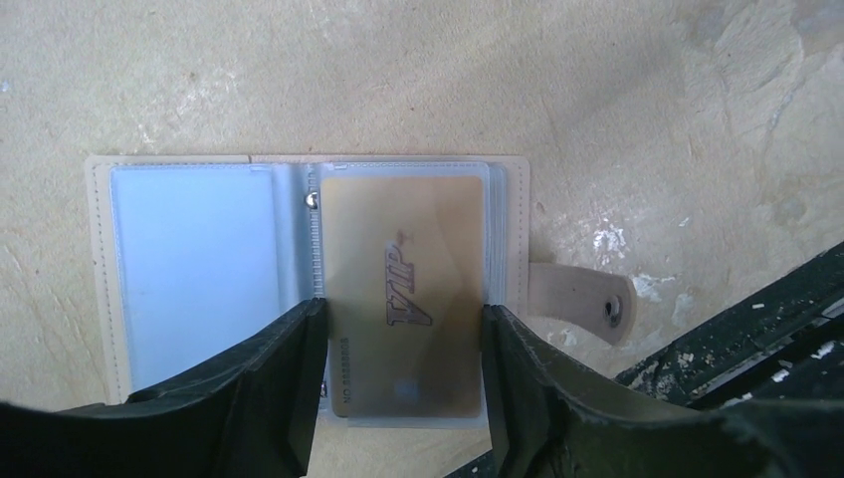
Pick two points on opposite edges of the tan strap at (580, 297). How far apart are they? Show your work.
Physical span ~ 2.2 cm
Edge pixels: (575, 324), (587, 268)
Span in pixels = sqrt((587 - 575)**2 + (324 - 268)**2) = 57 px
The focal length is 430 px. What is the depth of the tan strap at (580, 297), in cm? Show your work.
Depth = focal length * physical span / span in pixels = 430 * 2.2 / 57 = 16.6 cm
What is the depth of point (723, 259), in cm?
17.3
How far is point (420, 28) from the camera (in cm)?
15.4
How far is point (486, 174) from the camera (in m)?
0.143
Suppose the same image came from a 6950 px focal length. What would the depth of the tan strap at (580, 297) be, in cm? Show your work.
Depth = focal length * physical span / span in pixels = 6950 * 2.2 / 57 = 268.2 cm
